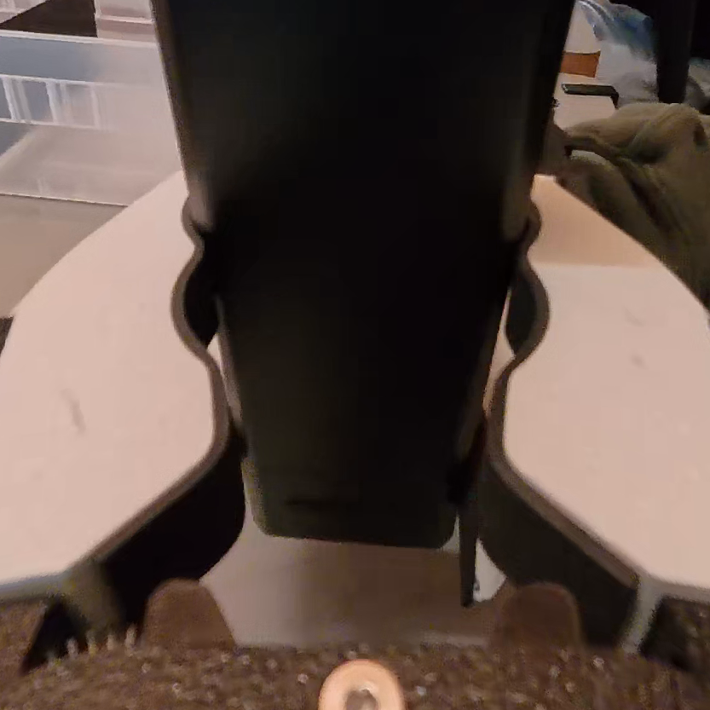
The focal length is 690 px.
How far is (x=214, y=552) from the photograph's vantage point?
3.10 inches

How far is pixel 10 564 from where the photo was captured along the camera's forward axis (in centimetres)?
6.7

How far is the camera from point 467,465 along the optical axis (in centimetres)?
14.3

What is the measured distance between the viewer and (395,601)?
23.0cm
